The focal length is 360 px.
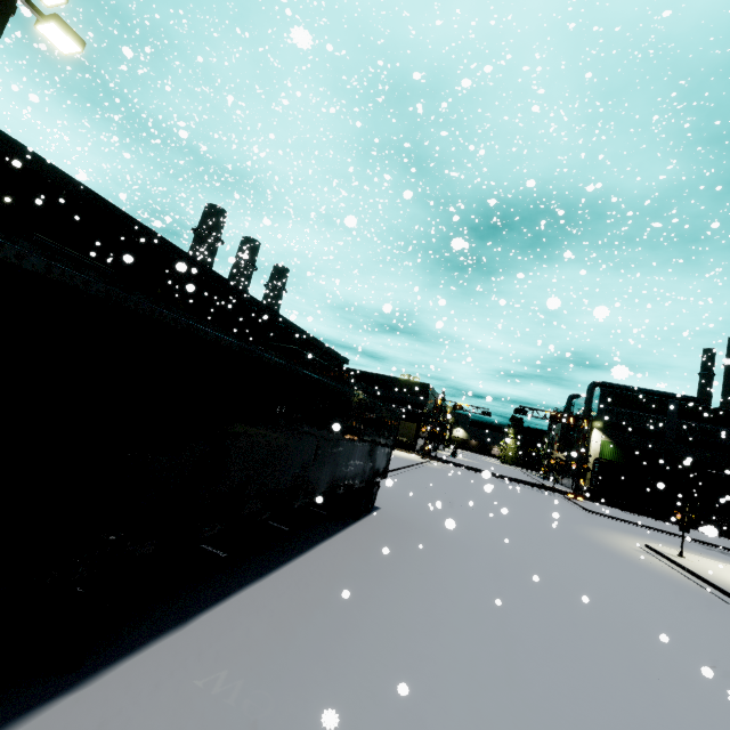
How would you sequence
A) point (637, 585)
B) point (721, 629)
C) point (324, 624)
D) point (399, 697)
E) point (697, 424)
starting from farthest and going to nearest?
point (697, 424) → point (637, 585) → point (721, 629) → point (324, 624) → point (399, 697)

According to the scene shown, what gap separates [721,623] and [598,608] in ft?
15.6

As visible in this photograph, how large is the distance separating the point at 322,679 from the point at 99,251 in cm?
2241

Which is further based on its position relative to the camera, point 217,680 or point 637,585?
point 637,585

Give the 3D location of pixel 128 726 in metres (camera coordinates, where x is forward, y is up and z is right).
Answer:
(3.46, -3.42, -2.24)

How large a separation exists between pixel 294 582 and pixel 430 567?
13.5ft

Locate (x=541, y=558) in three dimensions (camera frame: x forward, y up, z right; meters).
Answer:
(13.13, -6.96, 6.34)

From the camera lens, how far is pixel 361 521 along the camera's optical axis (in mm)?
12180

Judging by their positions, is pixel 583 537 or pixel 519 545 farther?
pixel 583 537

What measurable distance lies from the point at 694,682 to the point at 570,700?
358 centimetres

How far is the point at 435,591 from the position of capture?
26.7 ft

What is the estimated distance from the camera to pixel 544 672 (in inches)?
237

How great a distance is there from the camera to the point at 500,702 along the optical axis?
16.5 feet

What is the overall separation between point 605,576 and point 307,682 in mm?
12759

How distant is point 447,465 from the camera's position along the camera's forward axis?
150 feet

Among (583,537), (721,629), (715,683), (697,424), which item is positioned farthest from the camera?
(697,424)

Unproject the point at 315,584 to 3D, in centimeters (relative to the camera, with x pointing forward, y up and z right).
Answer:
(711, -428, -97)

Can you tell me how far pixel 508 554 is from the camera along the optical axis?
1251cm

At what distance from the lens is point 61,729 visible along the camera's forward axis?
327 centimetres

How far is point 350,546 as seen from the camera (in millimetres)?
9625

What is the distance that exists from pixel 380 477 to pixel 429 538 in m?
2.86

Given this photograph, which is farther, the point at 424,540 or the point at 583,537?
the point at 583,537

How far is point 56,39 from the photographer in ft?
27.0
